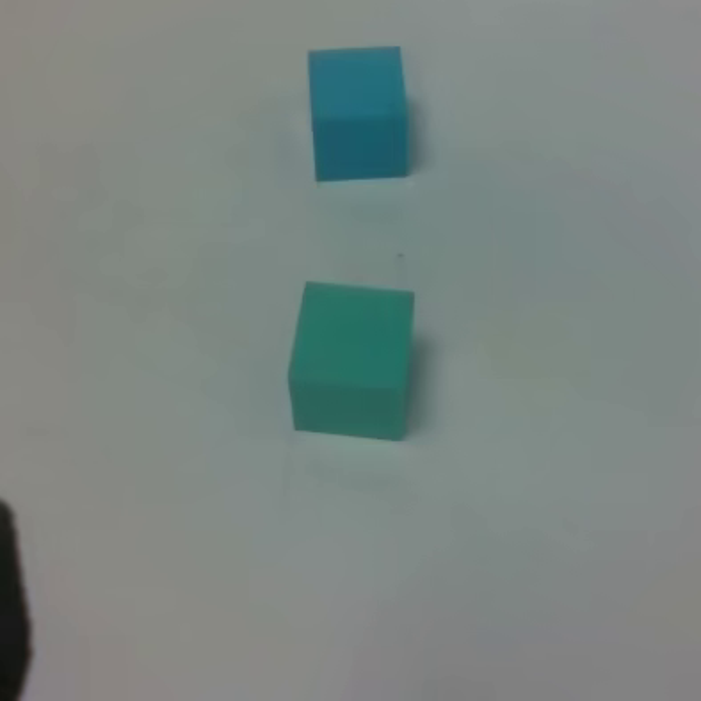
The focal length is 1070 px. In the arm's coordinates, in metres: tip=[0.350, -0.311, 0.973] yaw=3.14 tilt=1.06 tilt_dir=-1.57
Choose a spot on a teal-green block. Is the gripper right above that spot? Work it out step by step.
Teal-green block: at (353, 362)
Going straight down, the gripper lands: below the image
Gap right in the image: about -0.009 m
Gap up in the image: about 0.153 m
Image right, in the arm's axes = (cos(yaw), sin(yaw)) = (cos(3.14), sin(3.14)) = (-1.000, 0.002)
Image up, in the arm's axes = (-sin(yaw), cos(yaw)) = (-0.002, -1.000)
Move = gap right * image right + gap up * image up = -0.009 * (-1.000, 0.002) + 0.153 * (-0.002, -1.000) = (0.009, -0.153) m
Goal = tip + move = (0.350, -0.311) + (0.009, -0.153) = (0.359, -0.464) m
Length of the move = sqrt(0.009^2 + (-0.153)^2) = 0.153 m
Lined up (within 0.02 m)? 0.153 >= 0.02, so no
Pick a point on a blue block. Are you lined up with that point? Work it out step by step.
Blue block: at (360, 111)
Going straight down, the gripper lands: below the image
Gap right in the image: about -0.005 m
Gap up in the image: about 0.273 m
Image right, in the arm's axes = (cos(yaw), sin(yaw)) = (cos(3.14), sin(3.14)) = (-1.000, 0.002)
Image up, in the arm's axes = (-sin(yaw), cos(yaw)) = (-0.002, -1.000)
Move = gap right * image right + gap up * image up = -0.005 * (-1.000, 0.002) + 0.273 * (-0.002, -1.000) = (0.004, -0.273) m
Goal = tip + move = (0.350, -0.311) + (0.004, -0.273) = (0.354, -0.584) m
Length of the move = sqrt(0.004^2 + (-0.273)^2) = 0.273 m
Lined up (within 0.02 m)? 0.273 >= 0.02, so no
